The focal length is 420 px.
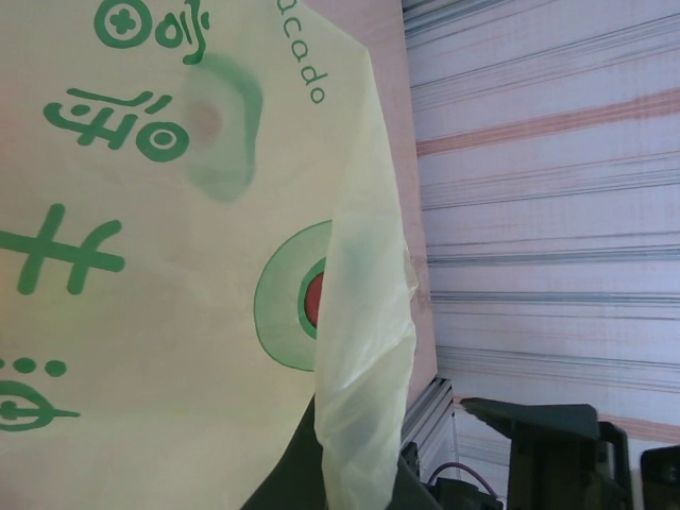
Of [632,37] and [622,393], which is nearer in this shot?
[632,37]

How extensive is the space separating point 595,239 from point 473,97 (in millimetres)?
321

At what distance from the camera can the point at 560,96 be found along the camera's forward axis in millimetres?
670

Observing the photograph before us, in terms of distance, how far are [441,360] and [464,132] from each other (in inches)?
18.02

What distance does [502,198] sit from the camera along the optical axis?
743 mm

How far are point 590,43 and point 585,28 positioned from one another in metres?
0.02

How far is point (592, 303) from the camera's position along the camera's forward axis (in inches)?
27.45

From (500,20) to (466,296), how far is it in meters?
0.49

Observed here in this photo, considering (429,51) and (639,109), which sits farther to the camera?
(429,51)

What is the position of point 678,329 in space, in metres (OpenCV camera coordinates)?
(0.538, 0.122, 0.644)

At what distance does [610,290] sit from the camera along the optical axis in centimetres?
68.0

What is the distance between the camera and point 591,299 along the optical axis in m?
0.70

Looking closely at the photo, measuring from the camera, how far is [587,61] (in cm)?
64.2

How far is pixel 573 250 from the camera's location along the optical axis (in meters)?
0.70

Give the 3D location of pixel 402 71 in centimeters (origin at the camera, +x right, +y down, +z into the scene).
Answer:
(11.5, -31.2, 71.2)

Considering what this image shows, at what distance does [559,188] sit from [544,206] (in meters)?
0.04

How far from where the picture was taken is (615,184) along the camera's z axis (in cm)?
65.1

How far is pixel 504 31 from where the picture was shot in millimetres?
694

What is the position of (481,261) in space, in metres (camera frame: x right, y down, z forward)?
(0.276, 0.018, 0.782)

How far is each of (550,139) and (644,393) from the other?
452 mm
